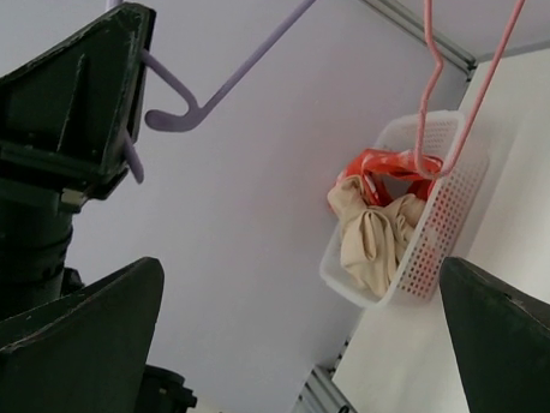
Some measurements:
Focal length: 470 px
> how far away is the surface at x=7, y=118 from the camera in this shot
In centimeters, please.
That's 23.1 centimeters.
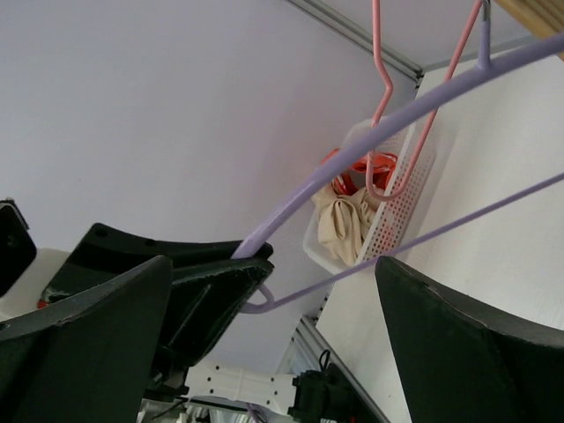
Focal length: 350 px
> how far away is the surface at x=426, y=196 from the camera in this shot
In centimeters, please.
That's 70.2 centimeters.
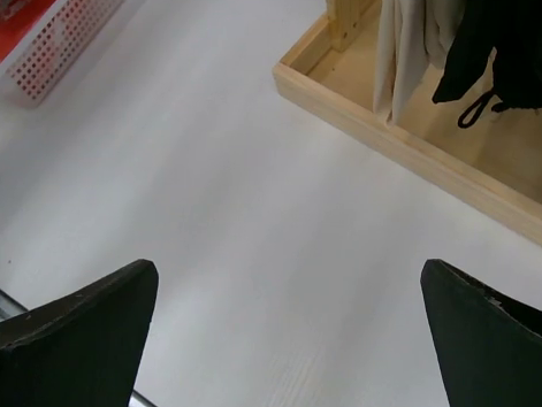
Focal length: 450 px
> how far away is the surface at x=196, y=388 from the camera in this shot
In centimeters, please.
That's 47.8 centimeters.
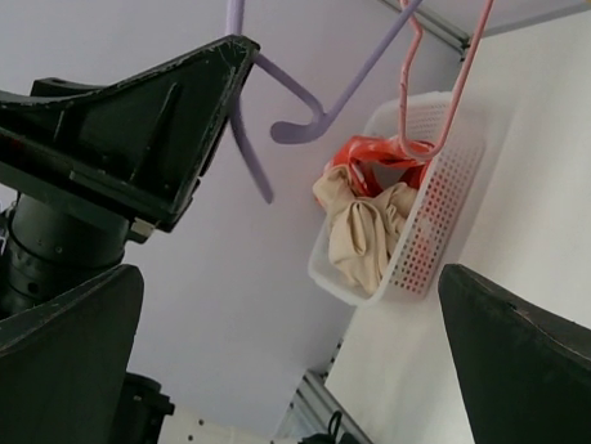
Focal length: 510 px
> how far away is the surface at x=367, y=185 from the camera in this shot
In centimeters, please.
That's 78.0 centimeters.
